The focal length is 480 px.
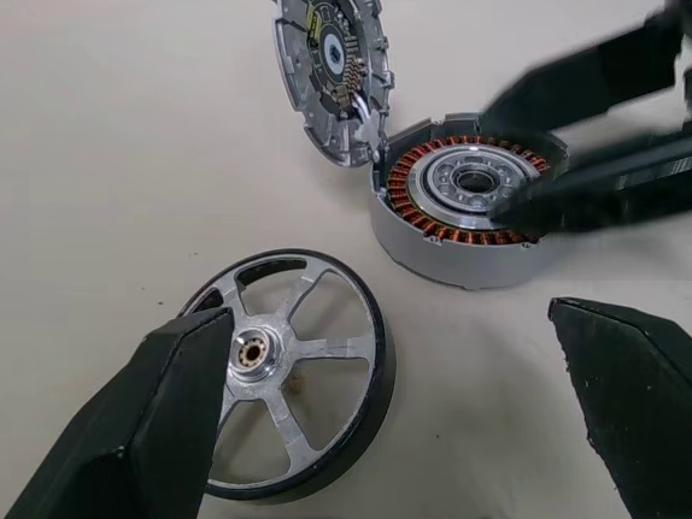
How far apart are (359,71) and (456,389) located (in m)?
0.127

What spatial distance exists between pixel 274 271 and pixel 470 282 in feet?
0.244

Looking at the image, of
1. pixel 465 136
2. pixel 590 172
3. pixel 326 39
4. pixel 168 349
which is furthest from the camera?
pixel 465 136

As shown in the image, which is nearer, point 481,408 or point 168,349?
point 168,349

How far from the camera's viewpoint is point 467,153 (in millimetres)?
207

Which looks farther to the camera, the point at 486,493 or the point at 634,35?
the point at 634,35

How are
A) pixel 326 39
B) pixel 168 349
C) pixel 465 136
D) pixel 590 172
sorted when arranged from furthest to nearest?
pixel 465 136, pixel 326 39, pixel 590 172, pixel 168 349

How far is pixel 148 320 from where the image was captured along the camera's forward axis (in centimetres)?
17.8

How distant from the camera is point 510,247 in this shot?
0.167 meters

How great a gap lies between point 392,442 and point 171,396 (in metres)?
0.096

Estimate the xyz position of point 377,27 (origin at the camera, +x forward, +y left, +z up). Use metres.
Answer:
(0.199, -0.013, 0.098)

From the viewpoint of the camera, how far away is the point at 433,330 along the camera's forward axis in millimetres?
174

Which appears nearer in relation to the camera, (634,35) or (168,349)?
(168,349)

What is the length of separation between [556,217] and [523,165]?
5.9cm

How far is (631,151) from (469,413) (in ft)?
0.294

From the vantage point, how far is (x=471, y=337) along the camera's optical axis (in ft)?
0.564

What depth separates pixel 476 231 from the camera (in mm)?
178

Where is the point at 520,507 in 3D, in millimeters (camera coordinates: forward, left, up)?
(133, -49, -70)

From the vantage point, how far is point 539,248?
0.170 meters

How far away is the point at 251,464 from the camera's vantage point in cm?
14.3

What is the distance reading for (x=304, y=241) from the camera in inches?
8.05

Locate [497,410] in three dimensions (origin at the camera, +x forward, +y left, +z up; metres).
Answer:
(0.152, -0.048, -0.048)

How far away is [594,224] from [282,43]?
108 millimetres
